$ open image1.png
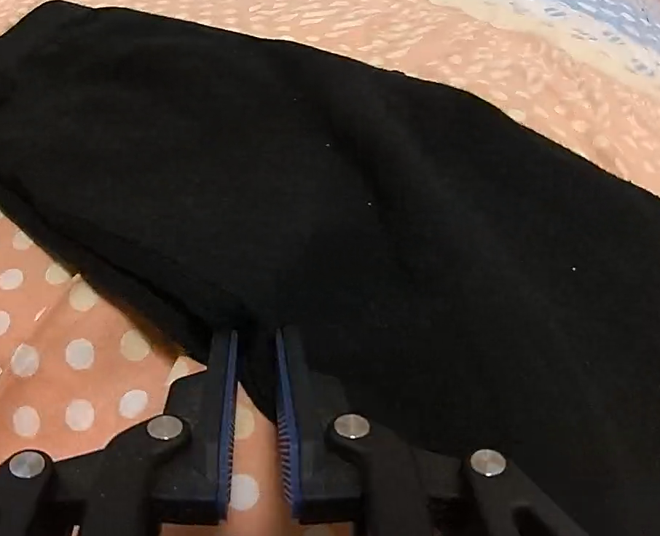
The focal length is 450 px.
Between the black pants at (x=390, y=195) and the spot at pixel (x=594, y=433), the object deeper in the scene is the black pants at (x=390, y=195).
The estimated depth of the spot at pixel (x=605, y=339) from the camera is 131 millimetres.
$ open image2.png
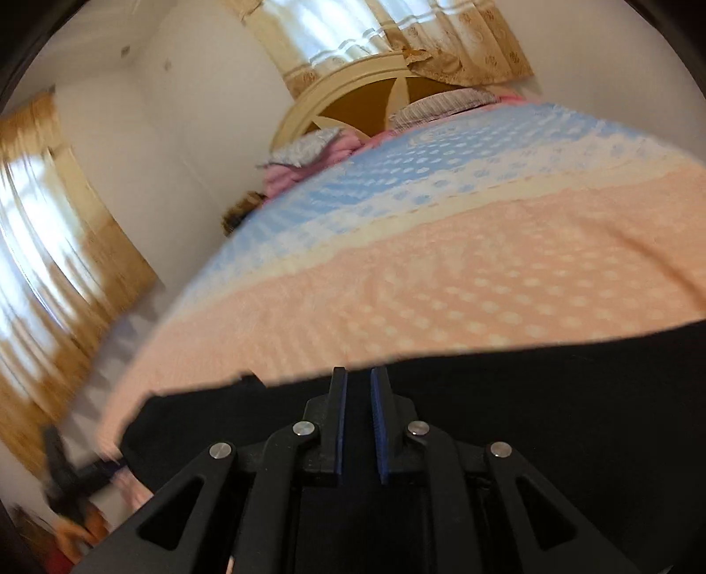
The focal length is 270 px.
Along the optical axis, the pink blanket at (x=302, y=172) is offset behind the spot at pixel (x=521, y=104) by 526 millimetres.
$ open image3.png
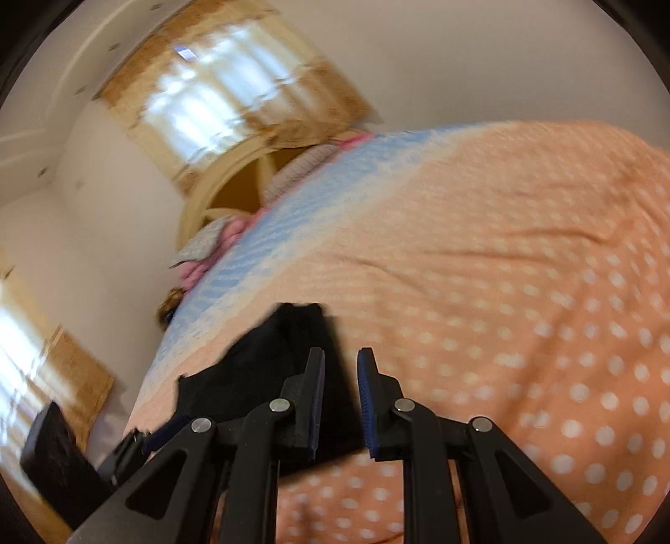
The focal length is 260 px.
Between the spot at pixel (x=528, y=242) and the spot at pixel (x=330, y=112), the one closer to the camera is the spot at pixel (x=528, y=242).
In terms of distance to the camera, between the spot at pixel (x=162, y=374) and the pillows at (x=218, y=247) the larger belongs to the pillows at (x=218, y=247).
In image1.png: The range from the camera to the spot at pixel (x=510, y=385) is 118 millimetres.
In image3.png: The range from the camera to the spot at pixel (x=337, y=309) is 281 millimetres.
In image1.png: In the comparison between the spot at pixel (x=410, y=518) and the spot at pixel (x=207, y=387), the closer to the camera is the spot at pixel (x=410, y=518).
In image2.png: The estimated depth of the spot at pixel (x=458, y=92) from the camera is 1075 millimetres.
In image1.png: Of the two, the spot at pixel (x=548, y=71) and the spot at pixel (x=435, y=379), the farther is the spot at pixel (x=548, y=71).
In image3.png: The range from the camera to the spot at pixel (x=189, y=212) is 1818 millimetres.
